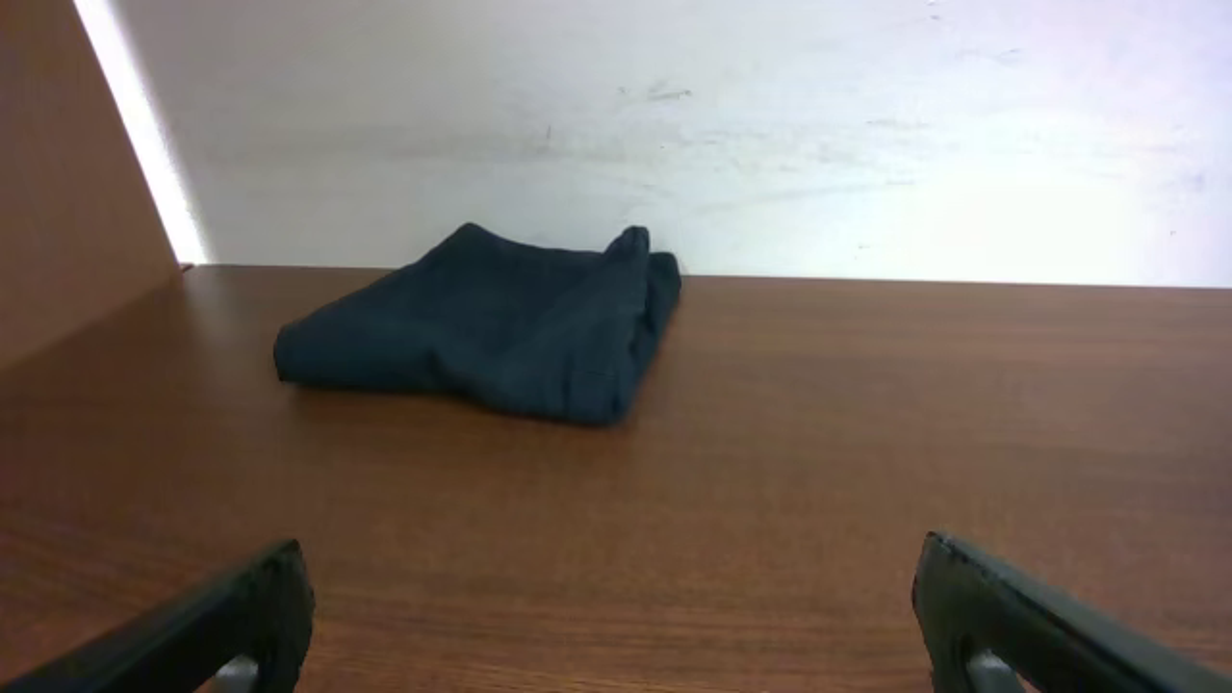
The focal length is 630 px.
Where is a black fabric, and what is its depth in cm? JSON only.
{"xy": [514, 326], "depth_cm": 47.5}
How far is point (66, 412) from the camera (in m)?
0.453
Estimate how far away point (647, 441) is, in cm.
40.0
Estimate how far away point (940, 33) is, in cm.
50.0
